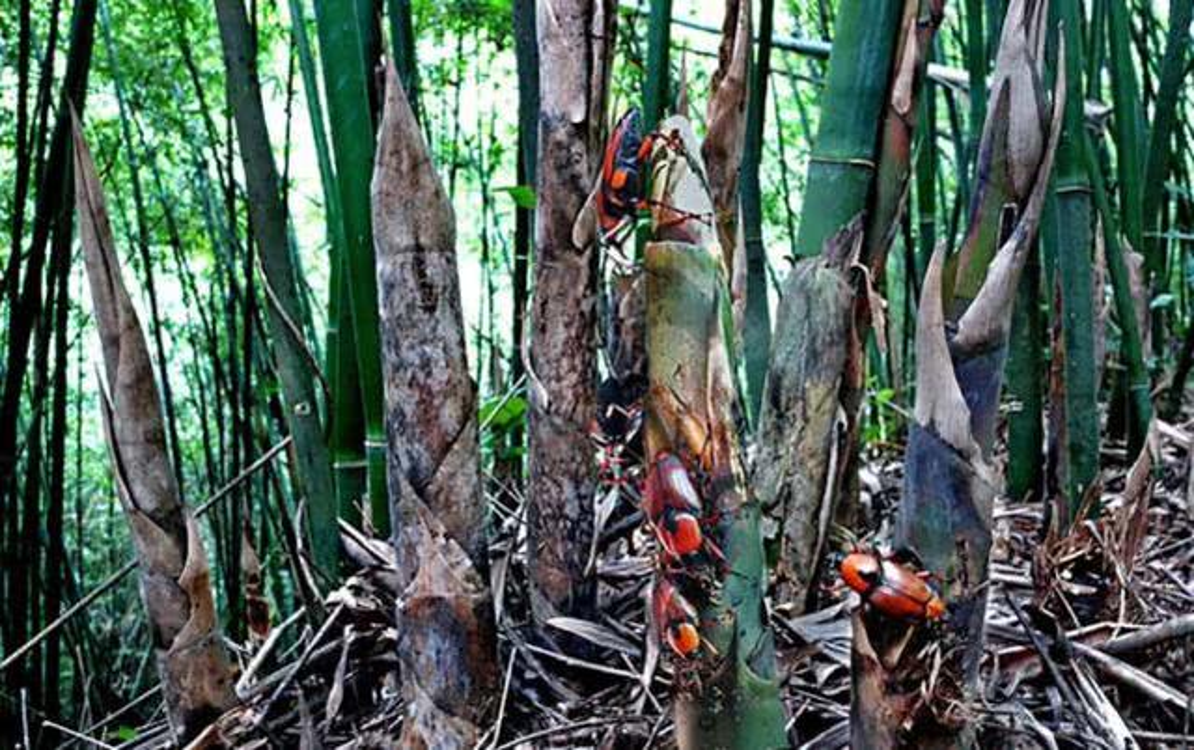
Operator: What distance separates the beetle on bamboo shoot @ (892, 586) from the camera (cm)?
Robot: 67.9 cm or so.
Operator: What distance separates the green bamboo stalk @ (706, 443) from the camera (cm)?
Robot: 70.1 cm or so.
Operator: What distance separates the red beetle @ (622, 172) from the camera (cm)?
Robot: 78.0 cm or so.
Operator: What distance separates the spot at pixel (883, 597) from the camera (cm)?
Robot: 68.0 cm or so.
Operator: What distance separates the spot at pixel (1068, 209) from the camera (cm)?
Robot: 105.7 cm or so.
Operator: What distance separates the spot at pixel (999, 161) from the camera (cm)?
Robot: 69.7 cm or so.
